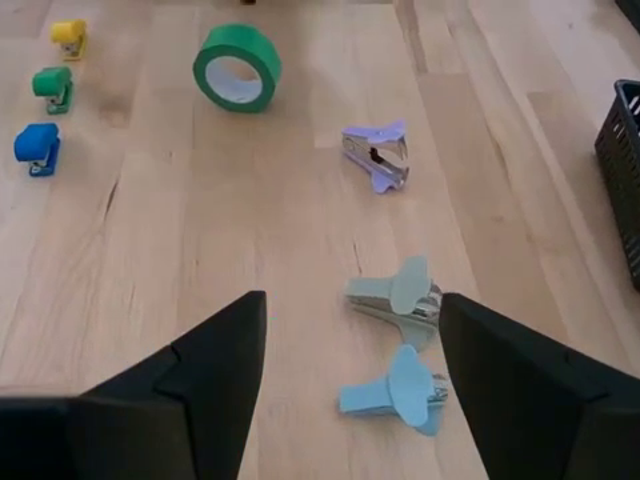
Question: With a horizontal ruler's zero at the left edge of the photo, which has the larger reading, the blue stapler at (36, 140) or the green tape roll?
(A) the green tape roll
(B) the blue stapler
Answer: A

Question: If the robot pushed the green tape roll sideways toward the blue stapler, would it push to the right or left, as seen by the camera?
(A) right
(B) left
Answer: B

